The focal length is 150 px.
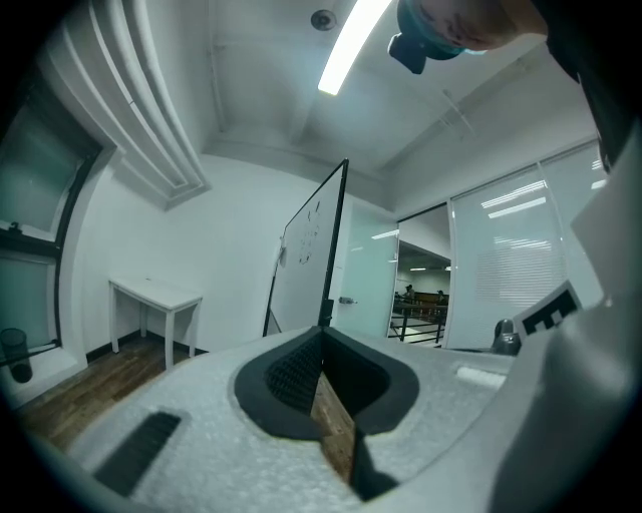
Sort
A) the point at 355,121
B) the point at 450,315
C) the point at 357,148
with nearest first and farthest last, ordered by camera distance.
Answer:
the point at 450,315 < the point at 355,121 < the point at 357,148

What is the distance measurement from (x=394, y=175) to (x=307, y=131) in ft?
5.811

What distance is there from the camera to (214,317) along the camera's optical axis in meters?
1.435

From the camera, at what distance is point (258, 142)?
75.24 inches

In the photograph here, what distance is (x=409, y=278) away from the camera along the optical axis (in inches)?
109.31

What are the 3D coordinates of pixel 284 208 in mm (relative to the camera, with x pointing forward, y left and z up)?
(1836, 473, 580)

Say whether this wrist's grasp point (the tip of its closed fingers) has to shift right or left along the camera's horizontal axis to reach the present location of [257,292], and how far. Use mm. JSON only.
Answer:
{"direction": "left", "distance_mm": 741}

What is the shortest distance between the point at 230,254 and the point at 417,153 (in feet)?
10.654

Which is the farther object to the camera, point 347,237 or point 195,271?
point 347,237

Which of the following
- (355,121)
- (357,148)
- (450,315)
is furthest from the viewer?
(357,148)

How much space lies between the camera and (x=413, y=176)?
2147 mm

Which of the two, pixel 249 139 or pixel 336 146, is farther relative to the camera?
pixel 336 146

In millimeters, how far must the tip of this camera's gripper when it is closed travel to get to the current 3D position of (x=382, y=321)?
2291

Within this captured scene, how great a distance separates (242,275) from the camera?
5.226 ft

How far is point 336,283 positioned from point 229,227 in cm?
146.7

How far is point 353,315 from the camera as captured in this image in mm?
1905

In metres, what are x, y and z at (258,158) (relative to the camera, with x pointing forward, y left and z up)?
(1.876, 0.915, 1.385)

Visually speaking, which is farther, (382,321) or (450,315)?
(382,321)

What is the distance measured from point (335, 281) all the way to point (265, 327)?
99.9 cm

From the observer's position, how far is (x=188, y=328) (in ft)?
4.321

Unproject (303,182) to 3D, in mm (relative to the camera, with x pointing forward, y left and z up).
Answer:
(1967, 255, 995)

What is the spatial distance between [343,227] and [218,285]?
170.3cm

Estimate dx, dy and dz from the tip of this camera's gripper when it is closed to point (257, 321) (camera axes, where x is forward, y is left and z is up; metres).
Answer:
(1.465, 0.746, -0.706)

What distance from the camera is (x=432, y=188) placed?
1.804 meters

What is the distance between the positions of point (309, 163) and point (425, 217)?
2.298 metres

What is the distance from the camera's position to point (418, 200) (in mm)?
2026

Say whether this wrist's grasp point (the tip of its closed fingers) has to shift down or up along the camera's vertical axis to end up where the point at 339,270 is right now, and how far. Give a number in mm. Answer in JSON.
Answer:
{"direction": "down", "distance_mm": 142}
